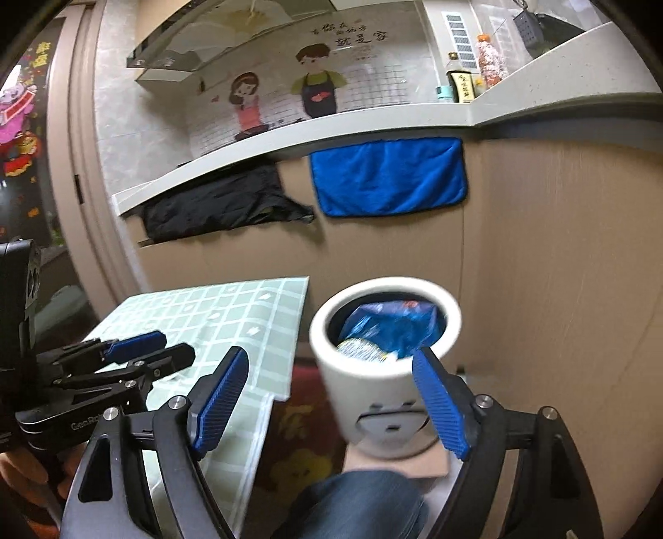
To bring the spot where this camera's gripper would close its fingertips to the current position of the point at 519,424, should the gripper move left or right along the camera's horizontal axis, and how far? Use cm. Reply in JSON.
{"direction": "right", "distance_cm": 6.6}

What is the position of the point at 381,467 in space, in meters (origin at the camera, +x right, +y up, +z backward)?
(0.103, -0.367, -0.397)

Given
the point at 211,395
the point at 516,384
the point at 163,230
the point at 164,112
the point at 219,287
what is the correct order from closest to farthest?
the point at 211,395 → the point at 516,384 → the point at 219,287 → the point at 163,230 → the point at 164,112

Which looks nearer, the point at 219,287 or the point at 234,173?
the point at 219,287

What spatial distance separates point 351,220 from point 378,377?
0.42m

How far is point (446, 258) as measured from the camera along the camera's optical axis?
58.7cm

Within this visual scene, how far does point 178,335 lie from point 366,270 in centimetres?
47.4

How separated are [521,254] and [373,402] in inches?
12.19

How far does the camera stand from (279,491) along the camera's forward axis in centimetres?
53.7

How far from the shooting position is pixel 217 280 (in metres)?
0.85

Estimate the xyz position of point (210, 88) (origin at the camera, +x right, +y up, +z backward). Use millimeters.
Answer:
(-665, 1079, -1014)

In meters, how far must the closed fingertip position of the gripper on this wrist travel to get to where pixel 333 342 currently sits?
0.32

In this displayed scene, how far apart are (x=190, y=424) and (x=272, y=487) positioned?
74.5 centimetres

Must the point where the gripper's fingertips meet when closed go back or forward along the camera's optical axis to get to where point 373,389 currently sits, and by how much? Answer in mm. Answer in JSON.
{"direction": "forward", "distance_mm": 171}

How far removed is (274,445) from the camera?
68.3 cm

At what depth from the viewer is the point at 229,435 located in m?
0.24

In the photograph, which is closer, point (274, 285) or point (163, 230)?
point (274, 285)

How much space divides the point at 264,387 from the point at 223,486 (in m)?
0.15

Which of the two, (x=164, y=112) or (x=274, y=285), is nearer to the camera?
(x=274, y=285)

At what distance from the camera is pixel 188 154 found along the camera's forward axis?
122.5cm

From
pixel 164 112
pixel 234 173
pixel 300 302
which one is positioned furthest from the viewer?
pixel 164 112

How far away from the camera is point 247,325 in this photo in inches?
16.08

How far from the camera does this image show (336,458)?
2.042 ft

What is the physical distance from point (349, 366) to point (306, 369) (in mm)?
719

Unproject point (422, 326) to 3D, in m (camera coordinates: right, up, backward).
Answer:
(0.159, -0.077, -0.412)

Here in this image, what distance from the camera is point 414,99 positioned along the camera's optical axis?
841mm

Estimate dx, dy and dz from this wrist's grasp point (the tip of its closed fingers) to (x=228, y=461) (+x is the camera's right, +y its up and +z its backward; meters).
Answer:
(-0.111, -0.160, -0.082)
